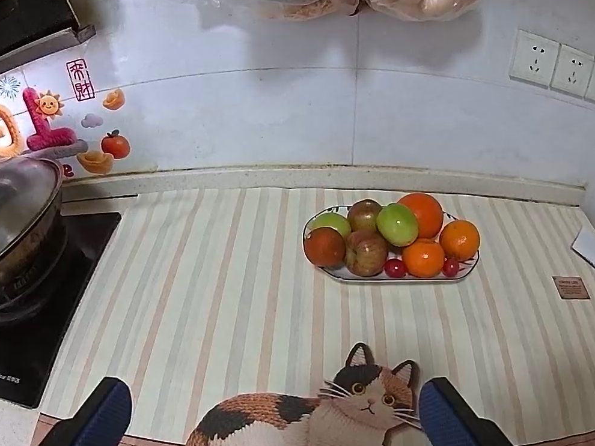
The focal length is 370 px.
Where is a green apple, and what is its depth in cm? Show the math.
Location: (395, 220)
Edges: (382, 208), (414, 240)
Size in pixels = sqrt((414 - 382)^2 + (240 - 208)^2) = 45 px
True size ≈ 6.2 cm
Depth = focal length * true size / size in pixels = 370 * 6.2 / 45 = 51.0 cm
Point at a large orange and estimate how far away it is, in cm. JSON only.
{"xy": [428, 212], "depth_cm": 50.3}
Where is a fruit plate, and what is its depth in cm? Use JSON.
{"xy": [342, 274], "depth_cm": 51.4}
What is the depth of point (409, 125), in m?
0.564
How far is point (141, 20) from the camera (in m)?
0.445
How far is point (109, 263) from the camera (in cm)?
58.3
